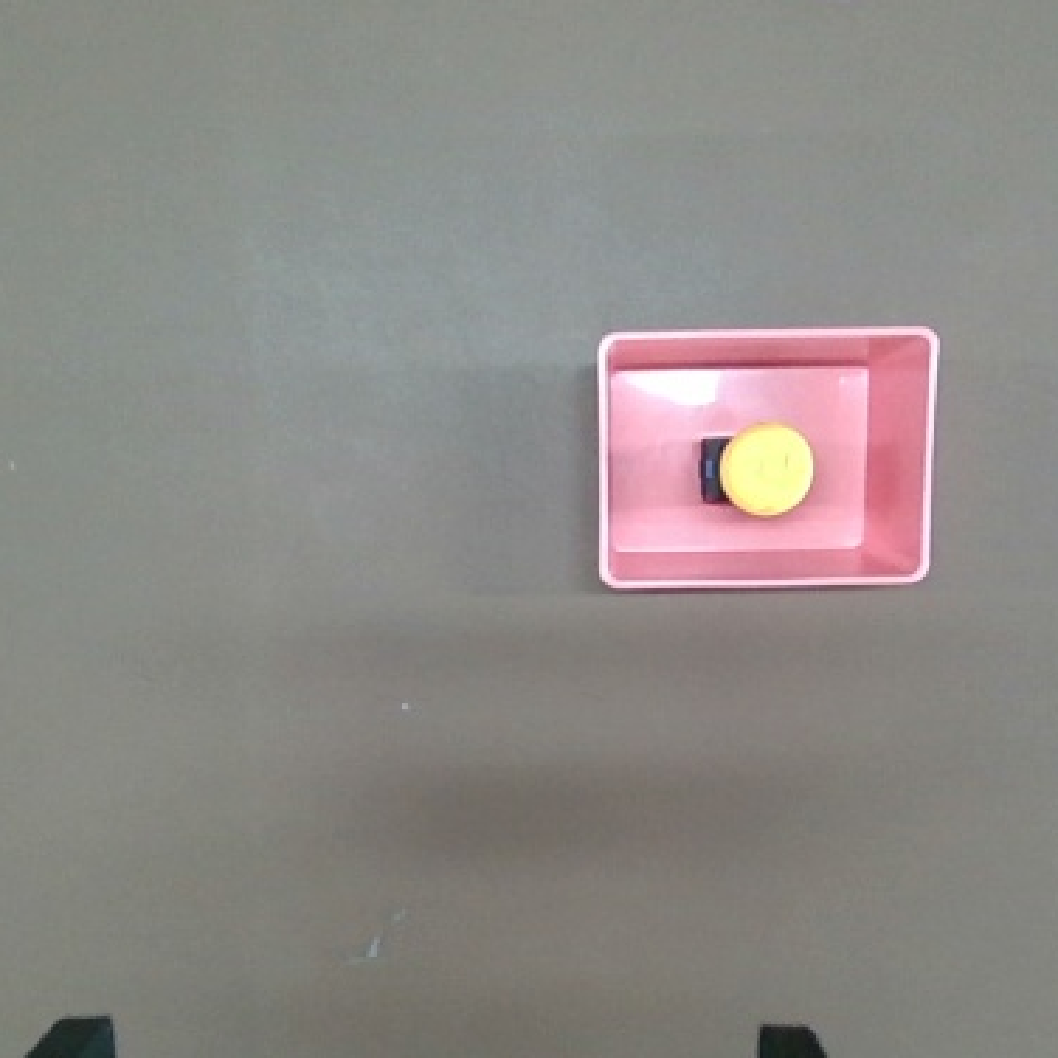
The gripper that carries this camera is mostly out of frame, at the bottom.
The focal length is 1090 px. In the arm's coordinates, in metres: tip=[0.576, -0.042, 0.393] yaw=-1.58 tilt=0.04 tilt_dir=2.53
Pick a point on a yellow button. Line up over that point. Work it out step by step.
Yellow button: pixel (766, 468)
Where the gripper would land: (509, 656)
Offset right in the picture ≈ 0.112 m
Offset up in the picture ≈ 0.091 m
Picture right, in the arm's axes = (cos(yaw), sin(yaw)) = (cos(-1.58), sin(-1.58)) = (-0.009, -1.000)
Picture up, in the arm's axes = (-sin(yaw), cos(yaw)) = (1.000, -0.009)
Move = offset right × picture right + offset up × picture up = 0.112 × (-0.009, -1.000) + 0.091 × (1.000, -0.009) = (0.090, -0.113) m
Goal = tip + move = (0.576, -0.042) + (0.090, -0.113) = (0.666, -0.155) m
Distance to move = √(0.090² + (-0.113)²) = 0.144 m
Lined up to begin with (within 0.02 m)? 0.144 ≥ 0.02, so no
